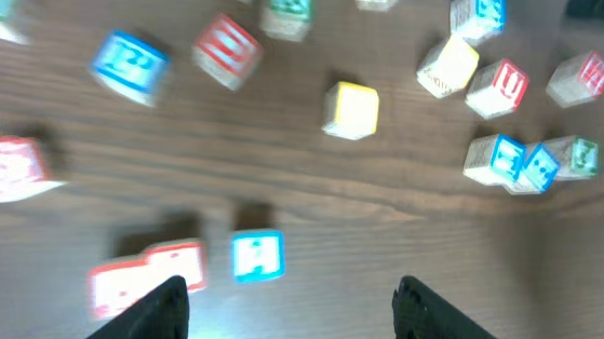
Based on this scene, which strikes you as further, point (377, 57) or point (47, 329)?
point (377, 57)

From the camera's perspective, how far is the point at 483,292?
30.2 cm

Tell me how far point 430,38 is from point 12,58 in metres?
0.32

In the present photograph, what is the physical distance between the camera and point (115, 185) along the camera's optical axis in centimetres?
22.7

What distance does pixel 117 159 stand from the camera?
0.750 ft

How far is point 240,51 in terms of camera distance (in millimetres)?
229

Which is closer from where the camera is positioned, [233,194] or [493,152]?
[233,194]

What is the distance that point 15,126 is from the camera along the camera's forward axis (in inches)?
8.37

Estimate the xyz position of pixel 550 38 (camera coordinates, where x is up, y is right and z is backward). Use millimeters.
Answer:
(129, 244, -352)

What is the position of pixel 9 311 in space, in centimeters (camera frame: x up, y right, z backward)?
(-8.6, -17.8, -20.3)

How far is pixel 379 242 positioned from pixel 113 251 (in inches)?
7.56

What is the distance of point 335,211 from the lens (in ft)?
0.89

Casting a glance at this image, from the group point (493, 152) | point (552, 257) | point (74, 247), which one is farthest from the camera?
point (552, 257)

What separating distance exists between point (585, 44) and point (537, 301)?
10.30 inches

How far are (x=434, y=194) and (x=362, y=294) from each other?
102 millimetres

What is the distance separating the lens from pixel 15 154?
0.19 m

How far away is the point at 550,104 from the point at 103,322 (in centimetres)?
42.0

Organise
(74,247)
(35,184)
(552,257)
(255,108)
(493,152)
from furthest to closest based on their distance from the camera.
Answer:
(552,257) → (493,152) → (255,108) → (74,247) → (35,184)

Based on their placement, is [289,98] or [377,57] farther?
[377,57]

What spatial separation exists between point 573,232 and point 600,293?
64 mm

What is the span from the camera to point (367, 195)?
0.915 feet

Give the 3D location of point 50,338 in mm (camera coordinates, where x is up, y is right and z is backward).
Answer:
(-105, -156, -208)

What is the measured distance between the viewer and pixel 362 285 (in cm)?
27.1
